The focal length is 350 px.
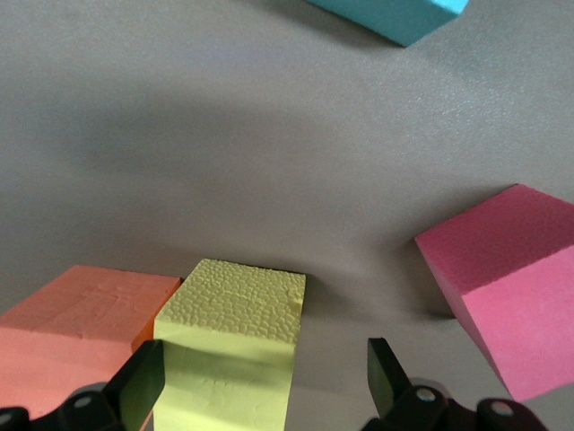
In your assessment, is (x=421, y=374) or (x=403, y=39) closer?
(x=403, y=39)

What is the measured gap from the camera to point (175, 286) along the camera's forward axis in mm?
188

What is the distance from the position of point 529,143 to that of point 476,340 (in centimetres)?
9.7

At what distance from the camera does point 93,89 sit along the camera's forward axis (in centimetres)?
16.6

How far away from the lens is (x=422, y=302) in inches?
7.56

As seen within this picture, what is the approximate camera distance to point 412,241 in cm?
18.2

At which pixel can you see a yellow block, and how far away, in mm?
(228, 351), 133 mm

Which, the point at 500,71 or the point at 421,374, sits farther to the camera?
the point at 421,374

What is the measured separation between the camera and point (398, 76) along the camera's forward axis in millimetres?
158

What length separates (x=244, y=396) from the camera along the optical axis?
13.8 centimetres

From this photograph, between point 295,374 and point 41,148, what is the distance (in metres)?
0.19

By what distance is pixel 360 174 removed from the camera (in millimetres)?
172

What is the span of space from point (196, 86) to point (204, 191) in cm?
5.1

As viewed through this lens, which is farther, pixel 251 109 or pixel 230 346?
pixel 251 109

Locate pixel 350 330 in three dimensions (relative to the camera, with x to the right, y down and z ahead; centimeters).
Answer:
(3.5, 6.5, 19.9)

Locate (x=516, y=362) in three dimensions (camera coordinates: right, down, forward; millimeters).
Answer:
(87, 55, 131)

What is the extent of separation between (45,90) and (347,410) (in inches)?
9.66

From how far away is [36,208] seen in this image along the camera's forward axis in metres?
0.19
